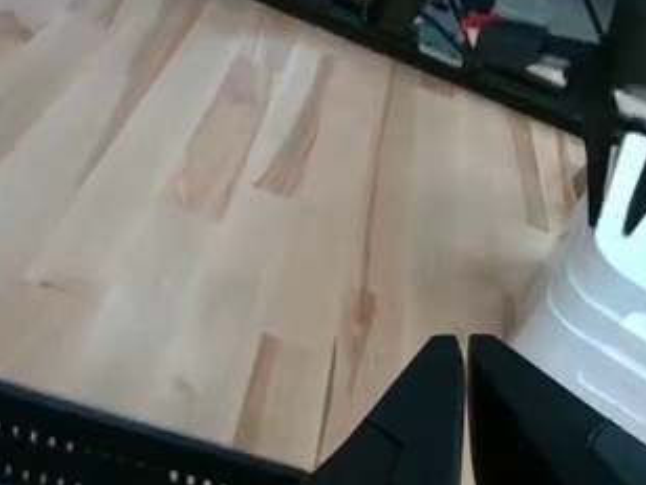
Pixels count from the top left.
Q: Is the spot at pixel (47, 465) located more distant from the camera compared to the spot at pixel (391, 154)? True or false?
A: False
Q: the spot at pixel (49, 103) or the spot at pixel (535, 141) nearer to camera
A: That's the spot at pixel (49, 103).
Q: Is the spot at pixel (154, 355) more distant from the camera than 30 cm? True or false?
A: True
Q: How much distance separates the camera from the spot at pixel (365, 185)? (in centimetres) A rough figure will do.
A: Looks like 54 cm.
